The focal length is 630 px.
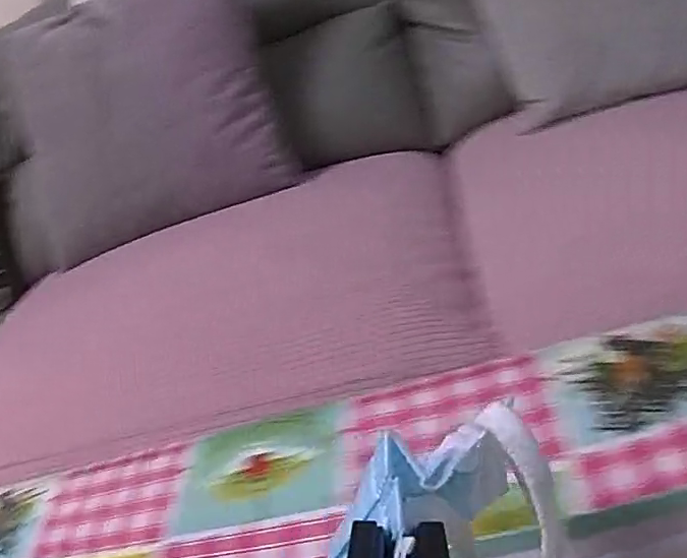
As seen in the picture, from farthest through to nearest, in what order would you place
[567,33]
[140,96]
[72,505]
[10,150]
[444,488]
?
1. [10,150]
2. [140,96]
3. [567,33]
4. [72,505]
5. [444,488]

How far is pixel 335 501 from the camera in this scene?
1.104 feet

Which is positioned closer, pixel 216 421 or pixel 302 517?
pixel 302 517

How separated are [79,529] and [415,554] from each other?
371 mm

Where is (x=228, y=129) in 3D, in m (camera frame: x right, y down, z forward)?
(-0.155, -0.204, 0.820)

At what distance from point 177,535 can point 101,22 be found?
2.441ft

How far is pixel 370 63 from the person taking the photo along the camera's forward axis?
36.14 inches

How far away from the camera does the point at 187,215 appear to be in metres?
0.88

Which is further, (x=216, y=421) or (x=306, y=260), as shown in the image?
(x=306, y=260)

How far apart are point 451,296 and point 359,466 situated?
224 millimetres

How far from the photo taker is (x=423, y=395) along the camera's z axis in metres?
0.39

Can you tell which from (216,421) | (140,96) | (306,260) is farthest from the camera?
(140,96)

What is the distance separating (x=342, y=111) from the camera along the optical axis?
909 mm

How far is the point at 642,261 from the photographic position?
45.3 centimetres

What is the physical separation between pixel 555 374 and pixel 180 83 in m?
0.65

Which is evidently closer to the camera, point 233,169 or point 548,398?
point 548,398

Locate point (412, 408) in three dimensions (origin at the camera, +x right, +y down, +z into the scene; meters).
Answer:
(0.043, 0.080, 0.379)

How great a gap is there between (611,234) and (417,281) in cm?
17.7

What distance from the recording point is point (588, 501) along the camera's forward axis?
276 millimetres

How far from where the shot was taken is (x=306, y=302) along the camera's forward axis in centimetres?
57.9

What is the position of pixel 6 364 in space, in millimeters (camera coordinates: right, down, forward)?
(-444, 96, 732)

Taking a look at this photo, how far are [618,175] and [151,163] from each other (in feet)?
1.97

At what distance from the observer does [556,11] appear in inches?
29.63
